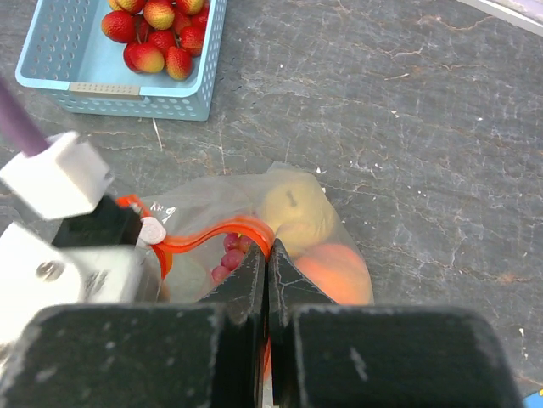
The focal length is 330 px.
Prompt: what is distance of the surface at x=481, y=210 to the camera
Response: 39.4cm.

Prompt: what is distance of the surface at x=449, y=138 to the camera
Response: 41.8cm.

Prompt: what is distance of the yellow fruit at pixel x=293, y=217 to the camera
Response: 34.9cm.

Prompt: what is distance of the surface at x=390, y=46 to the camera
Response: 45.5cm.

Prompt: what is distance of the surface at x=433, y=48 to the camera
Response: 45.3cm.

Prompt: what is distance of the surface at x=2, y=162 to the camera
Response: 42.5cm.

